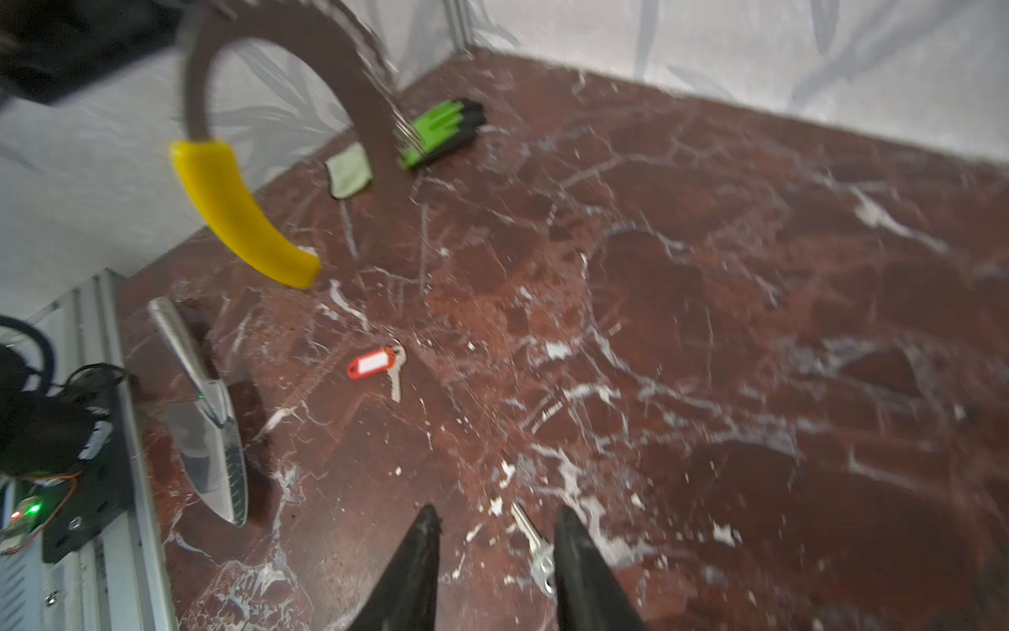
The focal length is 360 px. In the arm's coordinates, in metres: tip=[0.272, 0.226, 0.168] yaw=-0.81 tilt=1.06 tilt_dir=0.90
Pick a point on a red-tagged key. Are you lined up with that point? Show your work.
Red-tagged key: pixel (376, 362)
Going straight down, the gripper lands at: (551, 547)
Gap right in the image ≈ -0.151 m
Gap up in the image ≈ 0.143 m
Image right, in the arm's axes = (cos(yaw), sin(yaw)) = (cos(-0.81), sin(-0.81)) = (0.689, -0.724)
Image up, in the arm's axes = (-sin(yaw), cos(yaw)) = (0.724, 0.689)
Move = gap right * image right + gap up * image up = -0.151 * (0.689, -0.724) + 0.143 * (0.724, 0.689) = (-0.001, 0.208) m
New position = tip + move = (0.272, 0.226) + (-0.001, 0.208) = (0.271, 0.434) m
Length of the move = sqrt((-0.001)^2 + 0.208^2) = 0.208 m
Lined up (within 0.02 m)? 0.208 >= 0.02, so no
